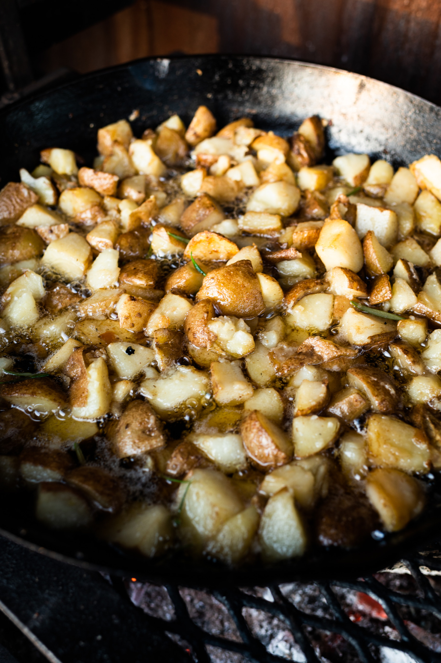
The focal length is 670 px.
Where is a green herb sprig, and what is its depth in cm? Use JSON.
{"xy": [376, 311], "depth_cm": 34.9}
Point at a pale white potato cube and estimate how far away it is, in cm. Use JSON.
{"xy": [207, 505], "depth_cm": 27.2}
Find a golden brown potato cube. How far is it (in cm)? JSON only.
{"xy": [282, 529], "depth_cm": 26.4}
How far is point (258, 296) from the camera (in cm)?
34.8
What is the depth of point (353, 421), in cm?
31.0
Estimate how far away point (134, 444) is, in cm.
29.4
